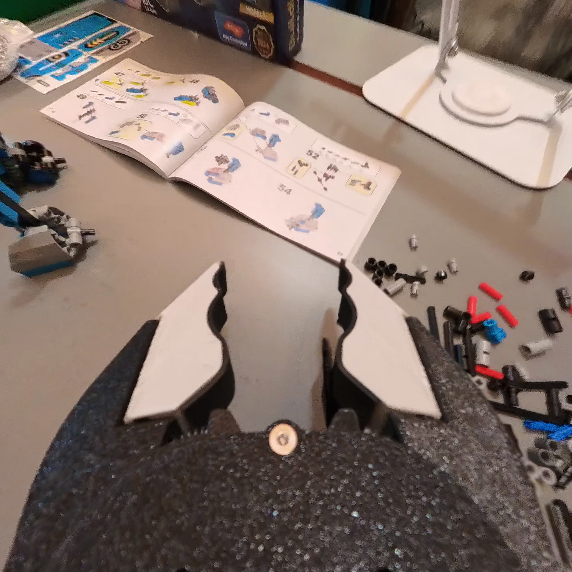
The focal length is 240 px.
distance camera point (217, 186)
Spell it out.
Two hundred ten millimetres
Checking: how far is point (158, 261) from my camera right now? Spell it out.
One hundred ninety-one millimetres
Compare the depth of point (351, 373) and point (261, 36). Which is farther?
Point (261, 36)
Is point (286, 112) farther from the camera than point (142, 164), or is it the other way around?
Point (286, 112)
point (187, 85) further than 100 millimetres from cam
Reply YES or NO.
YES
